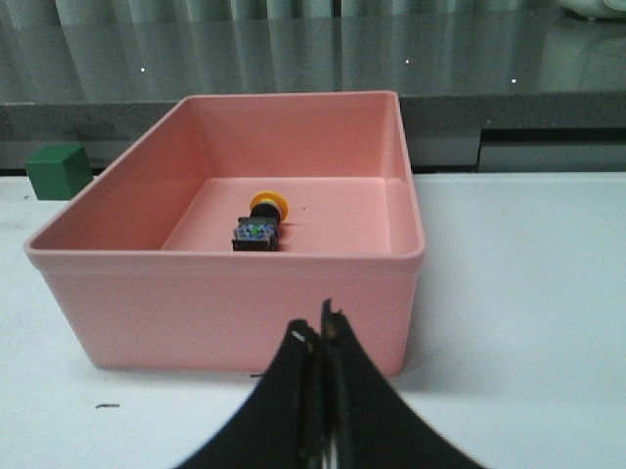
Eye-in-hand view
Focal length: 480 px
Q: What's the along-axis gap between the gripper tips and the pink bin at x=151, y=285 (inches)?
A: 6 inches
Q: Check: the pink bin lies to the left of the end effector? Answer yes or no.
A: yes
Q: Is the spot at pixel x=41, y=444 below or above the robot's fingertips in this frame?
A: below
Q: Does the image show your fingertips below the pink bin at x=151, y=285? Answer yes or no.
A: yes
